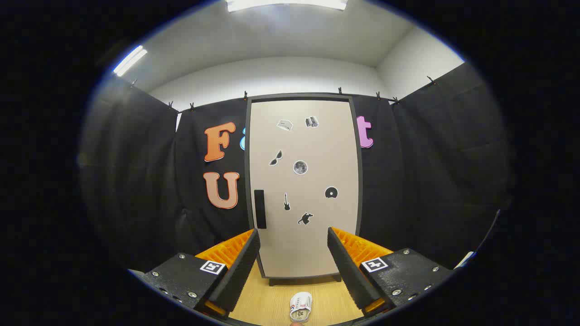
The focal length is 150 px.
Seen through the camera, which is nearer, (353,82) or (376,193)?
(376,193)

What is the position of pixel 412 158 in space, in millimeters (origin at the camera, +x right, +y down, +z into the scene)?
(863, -87, 832)

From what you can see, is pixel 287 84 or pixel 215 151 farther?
pixel 287 84

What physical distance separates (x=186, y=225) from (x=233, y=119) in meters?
1.06

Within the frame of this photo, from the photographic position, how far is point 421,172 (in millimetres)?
745

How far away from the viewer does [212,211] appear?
3.320 ft

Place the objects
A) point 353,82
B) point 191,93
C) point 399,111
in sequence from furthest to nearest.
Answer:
1. point 353,82
2. point 191,93
3. point 399,111

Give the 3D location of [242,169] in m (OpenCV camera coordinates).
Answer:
(-0.365, 0.004, 1.011)

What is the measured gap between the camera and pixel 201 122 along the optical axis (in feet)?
3.39

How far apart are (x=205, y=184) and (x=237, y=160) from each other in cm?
36.4

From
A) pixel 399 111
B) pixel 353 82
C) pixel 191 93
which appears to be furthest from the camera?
pixel 353 82

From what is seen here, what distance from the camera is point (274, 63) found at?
133.8 centimetres

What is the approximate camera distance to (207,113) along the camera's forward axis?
1042 mm

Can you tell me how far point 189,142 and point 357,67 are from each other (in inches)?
88.02

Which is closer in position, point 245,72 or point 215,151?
point 215,151

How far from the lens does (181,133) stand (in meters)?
0.98

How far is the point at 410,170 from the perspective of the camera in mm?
849

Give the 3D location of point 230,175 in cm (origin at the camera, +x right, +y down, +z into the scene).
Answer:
(-46.3, 5.4, 101.2)

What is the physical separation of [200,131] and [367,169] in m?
1.40

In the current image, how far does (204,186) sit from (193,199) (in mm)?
169

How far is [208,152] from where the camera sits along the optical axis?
40.29 inches

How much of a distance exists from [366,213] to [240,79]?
6.394 ft

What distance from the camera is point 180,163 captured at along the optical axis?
3.130 ft
